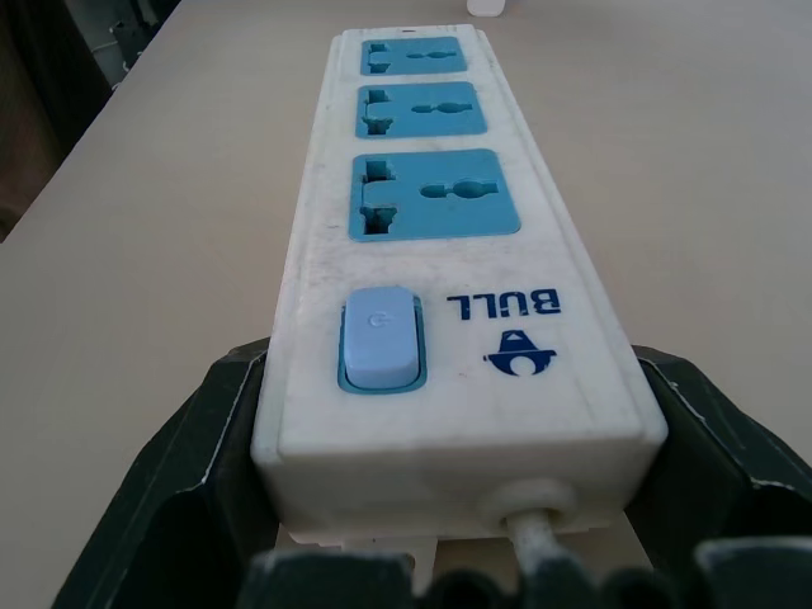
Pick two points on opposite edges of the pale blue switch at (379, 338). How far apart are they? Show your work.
True span: about 1.0 cm
Endpoints: (344, 338), (416, 338)
Span in pixels = 416 - 344 = 72 px
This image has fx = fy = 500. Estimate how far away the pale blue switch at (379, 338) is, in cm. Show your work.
Distance from the camera = focal length * true span / span in pixels = 500 * 1.0 / 72 = 6.9 cm
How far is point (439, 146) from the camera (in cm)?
11.6
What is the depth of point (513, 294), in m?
0.08
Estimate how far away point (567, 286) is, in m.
0.08
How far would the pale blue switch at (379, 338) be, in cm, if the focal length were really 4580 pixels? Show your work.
Distance from the camera = focal length * true span / span in pixels = 4580 * 1.0 / 72 = 63.6 cm
